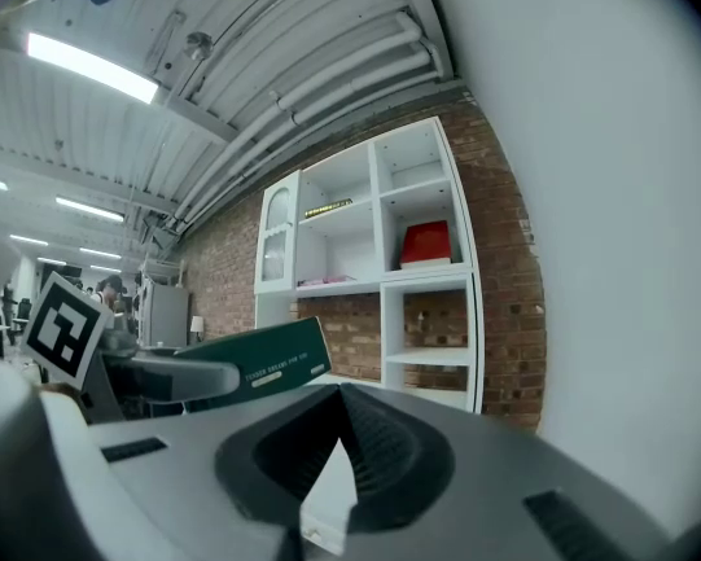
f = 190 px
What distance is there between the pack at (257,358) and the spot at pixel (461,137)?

The direct distance between the pack at (257,358) and the spot at pixel (461,137) works out to 132.1 centimetres.

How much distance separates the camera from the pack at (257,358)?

The depth of the pack at (257,358) is 16.0 centimetres.

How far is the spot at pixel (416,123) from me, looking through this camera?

The photo places the spot at pixel (416,123) at a depth of 68.2 centimetres.

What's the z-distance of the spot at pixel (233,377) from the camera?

The estimated depth of the spot at pixel (233,377) from the camera is 12.5 centimetres.

